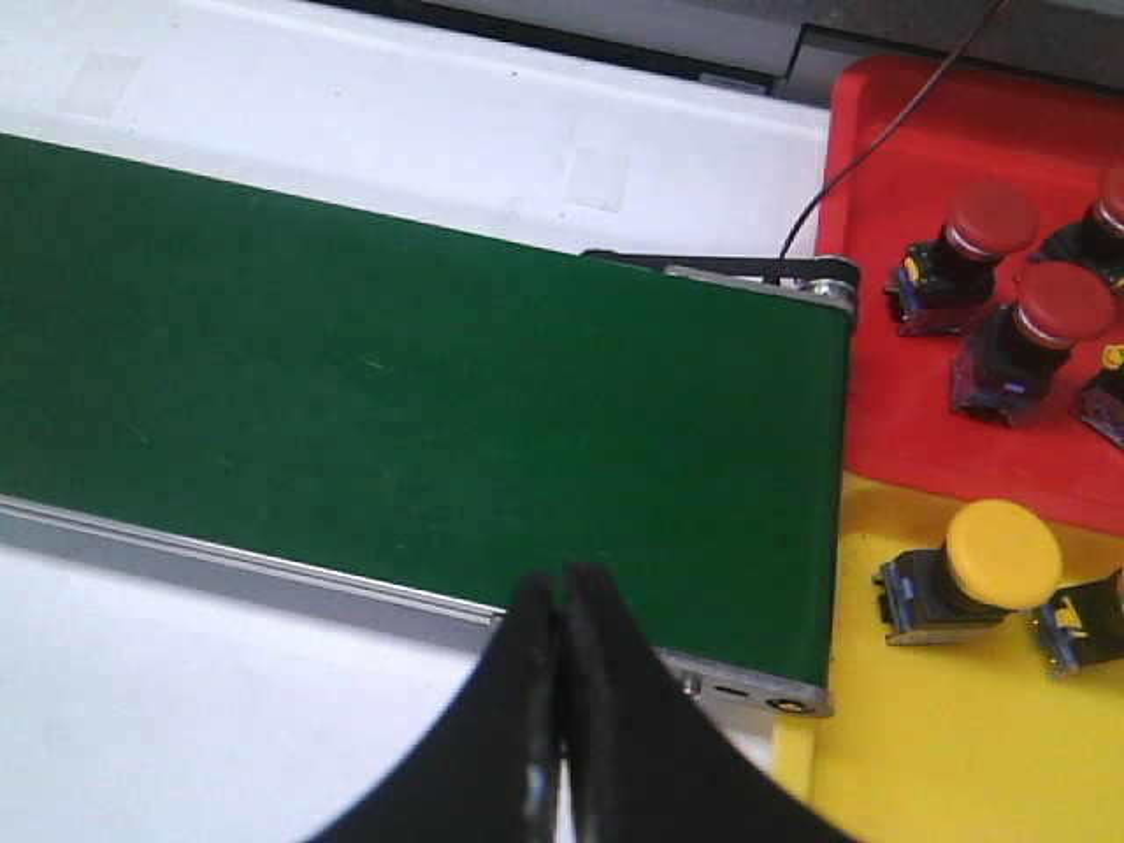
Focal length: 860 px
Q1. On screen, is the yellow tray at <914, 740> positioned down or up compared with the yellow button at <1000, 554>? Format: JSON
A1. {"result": "down"}

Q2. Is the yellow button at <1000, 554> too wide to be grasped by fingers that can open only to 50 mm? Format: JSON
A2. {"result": false}

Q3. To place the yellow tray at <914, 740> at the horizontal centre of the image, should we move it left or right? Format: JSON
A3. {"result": "left"}

